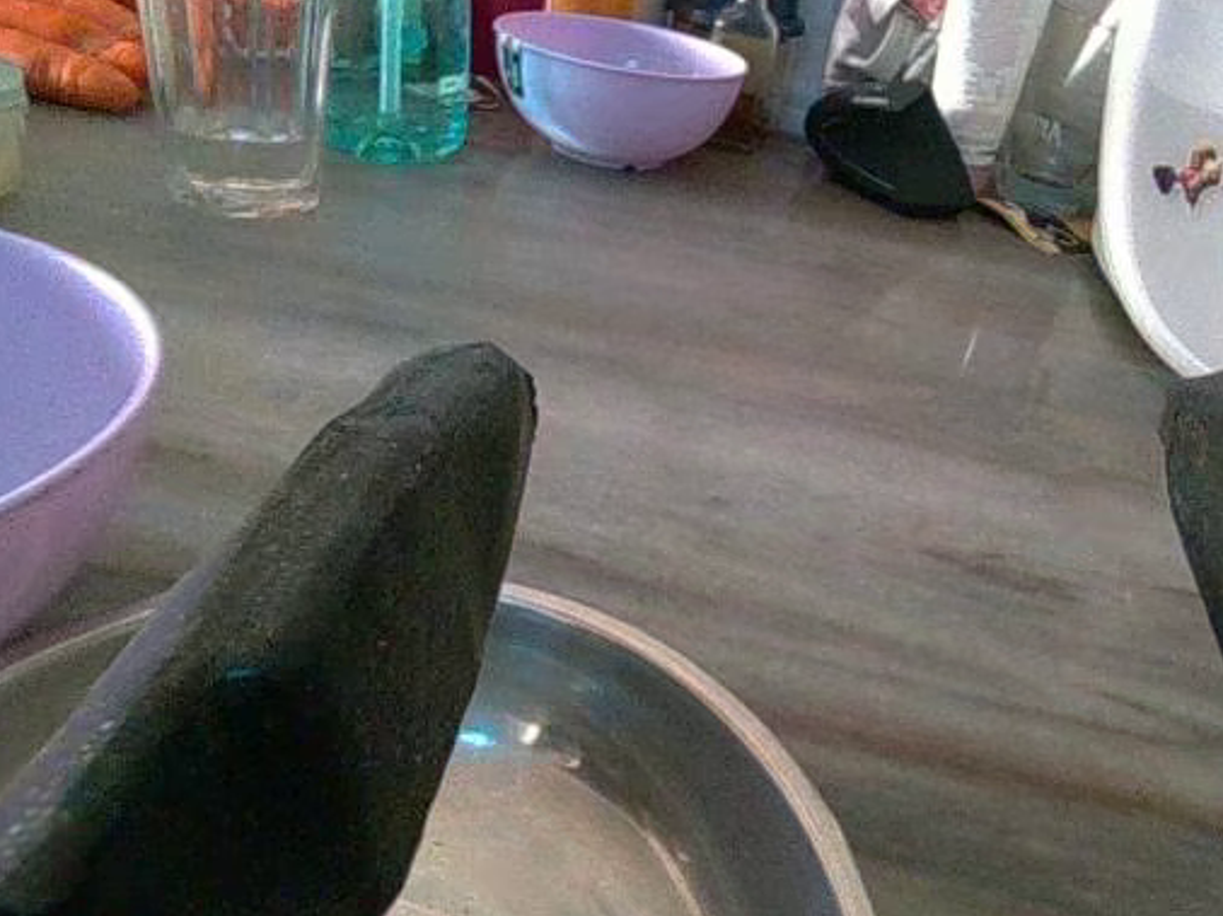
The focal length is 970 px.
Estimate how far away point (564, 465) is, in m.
0.289
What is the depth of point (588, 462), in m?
0.293
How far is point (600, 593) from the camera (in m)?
0.244
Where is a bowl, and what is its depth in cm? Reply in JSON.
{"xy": [624, 93], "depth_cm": 49.1}
